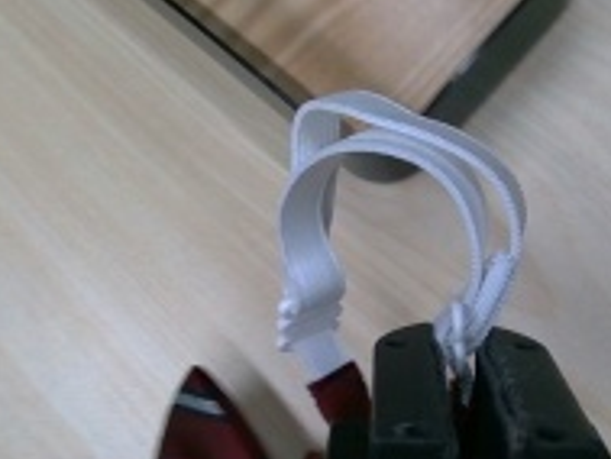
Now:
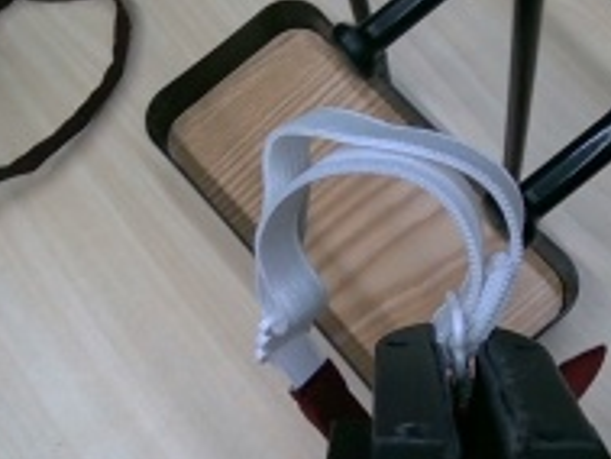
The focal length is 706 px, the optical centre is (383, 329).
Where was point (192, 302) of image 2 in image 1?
[75, 77]
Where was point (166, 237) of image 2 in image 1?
[36, 4]
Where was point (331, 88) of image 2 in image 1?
out of view
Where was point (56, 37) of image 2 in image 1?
out of view
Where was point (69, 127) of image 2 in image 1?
out of view
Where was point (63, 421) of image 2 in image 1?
out of view
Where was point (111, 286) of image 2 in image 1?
out of view
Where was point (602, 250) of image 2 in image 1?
out of view
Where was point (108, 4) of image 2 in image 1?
out of view
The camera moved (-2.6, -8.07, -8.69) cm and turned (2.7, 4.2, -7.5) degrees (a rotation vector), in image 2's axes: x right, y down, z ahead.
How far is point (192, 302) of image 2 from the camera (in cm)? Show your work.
In image 1: (75, 77)
Lens distortion: small
Corrected for the turn = (75, 77) rotated by (-2.7, -4.2, 7.5) degrees = (52, 64)
Parallax in y = 64 - 302 = -238 px
Pixels from centre = 64 - 329 = -265 px
Depth = (focal length * move down - pixels from centre * move ahead) / parallax = (706 * (-8.07) - (-265) * (-8.69)) / (-238) = (-5697.42 - 2302.85) / (-238) = -8000.27 / (-238) = 33.6 cm
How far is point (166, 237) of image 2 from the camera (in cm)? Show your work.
In image 1: (36, 4)
Lens distortion: small
Corrected for the turn = (36, 4) rotated by (-2.7, -4.2, 7.5) degrees = (23, -14)
Parallax in y = -14 - 237 = -251 px
Pixels from centre = -14 - 329 = -343 px
Depth = (focal length * move down - pixels from centre * move ahead) / parallax = (706 * (-8.07) - (-343) * (-8.69)) / (-251) = (-5697.42 - 2980.67) / (-251) = -8678.09 / (-251) = 34.6 cm
